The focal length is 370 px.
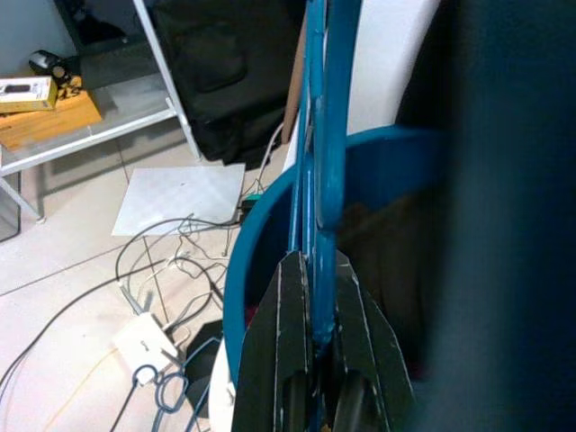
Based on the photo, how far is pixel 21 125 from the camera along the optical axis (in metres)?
0.946

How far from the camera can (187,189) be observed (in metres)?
1.121

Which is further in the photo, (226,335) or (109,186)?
(109,186)

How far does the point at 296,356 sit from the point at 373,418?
0.016 m

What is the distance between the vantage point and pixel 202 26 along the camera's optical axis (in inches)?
35.74

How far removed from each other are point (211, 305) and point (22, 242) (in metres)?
0.623

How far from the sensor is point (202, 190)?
111.5 cm

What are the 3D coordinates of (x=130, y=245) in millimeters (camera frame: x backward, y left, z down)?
(-1024, 449, 81)

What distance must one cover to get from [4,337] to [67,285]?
17.7 centimetres

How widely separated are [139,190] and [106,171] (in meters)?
0.161

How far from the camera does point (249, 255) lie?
0.253m

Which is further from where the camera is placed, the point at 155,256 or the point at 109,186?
the point at 109,186

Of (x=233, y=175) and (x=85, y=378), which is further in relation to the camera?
(x=233, y=175)

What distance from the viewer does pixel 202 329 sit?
86.4 cm

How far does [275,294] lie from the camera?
0.265ft

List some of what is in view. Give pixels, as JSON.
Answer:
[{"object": "blue hanger", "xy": [322, 134]}]

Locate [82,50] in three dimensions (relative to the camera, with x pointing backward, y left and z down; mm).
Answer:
(-998, 574, -456)

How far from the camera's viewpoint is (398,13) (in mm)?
339
